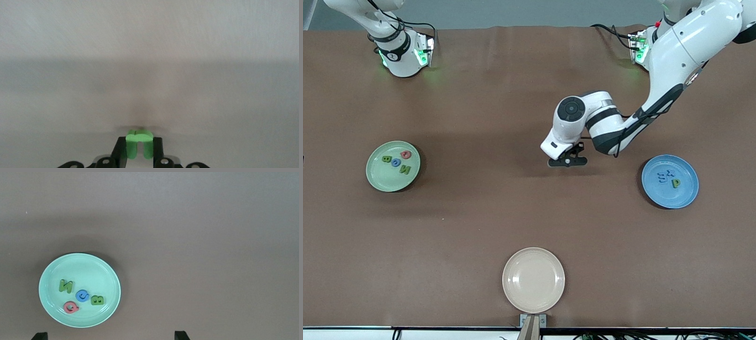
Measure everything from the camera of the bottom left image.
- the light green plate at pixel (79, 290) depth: 54 centimeters
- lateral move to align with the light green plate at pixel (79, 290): left 10 centimeters
